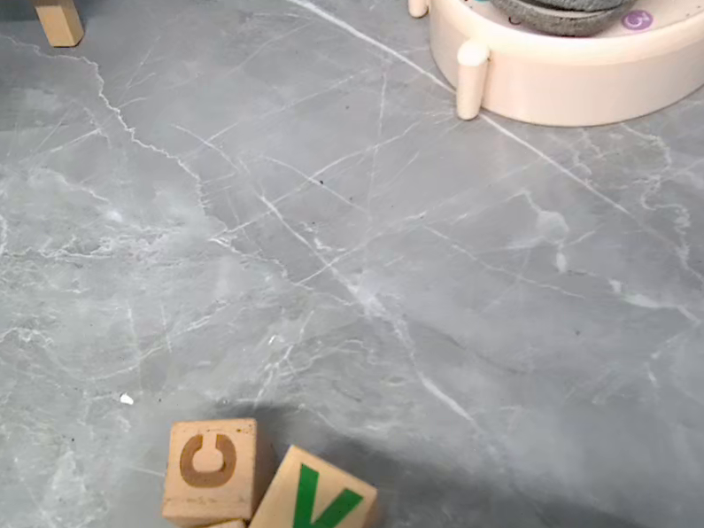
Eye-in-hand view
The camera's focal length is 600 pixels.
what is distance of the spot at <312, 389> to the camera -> 22.4 cm.
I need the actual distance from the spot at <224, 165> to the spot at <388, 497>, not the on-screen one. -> 16.1 cm.
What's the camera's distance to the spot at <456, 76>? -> 28.6 cm.
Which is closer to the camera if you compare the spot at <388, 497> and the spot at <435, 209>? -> The spot at <388, 497>.
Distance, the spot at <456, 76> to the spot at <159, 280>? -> 15.4 cm.
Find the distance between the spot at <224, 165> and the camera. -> 28.5 cm.
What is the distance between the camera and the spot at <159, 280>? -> 25.4 cm.
